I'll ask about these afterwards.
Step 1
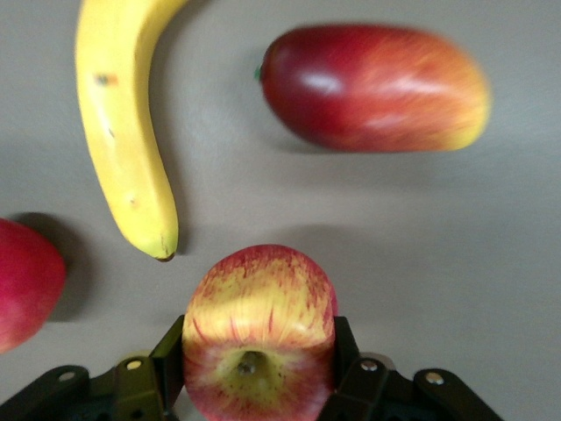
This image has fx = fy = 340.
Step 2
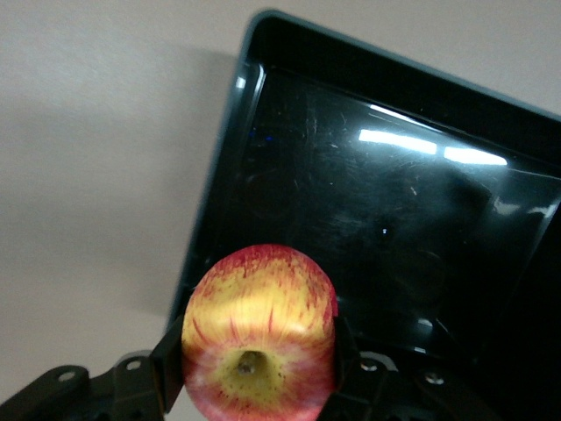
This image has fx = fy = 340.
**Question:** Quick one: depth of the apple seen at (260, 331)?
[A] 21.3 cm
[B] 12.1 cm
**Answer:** [B] 12.1 cm

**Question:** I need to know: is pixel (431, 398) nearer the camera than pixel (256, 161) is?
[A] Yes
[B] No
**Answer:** [A] Yes

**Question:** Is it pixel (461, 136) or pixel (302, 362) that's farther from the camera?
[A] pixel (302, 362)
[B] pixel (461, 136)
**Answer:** [B] pixel (461, 136)

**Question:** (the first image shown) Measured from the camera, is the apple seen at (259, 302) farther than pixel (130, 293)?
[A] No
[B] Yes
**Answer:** [A] No

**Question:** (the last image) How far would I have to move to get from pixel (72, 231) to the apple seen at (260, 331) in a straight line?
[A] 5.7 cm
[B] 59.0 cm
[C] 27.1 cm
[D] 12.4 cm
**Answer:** [C] 27.1 cm

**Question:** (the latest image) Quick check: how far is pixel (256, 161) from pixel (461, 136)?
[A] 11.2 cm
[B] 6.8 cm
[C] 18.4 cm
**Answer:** [C] 18.4 cm

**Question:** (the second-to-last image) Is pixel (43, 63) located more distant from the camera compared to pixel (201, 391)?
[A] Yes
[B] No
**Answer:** [A] Yes

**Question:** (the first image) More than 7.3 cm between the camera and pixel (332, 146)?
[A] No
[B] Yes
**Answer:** [B] Yes

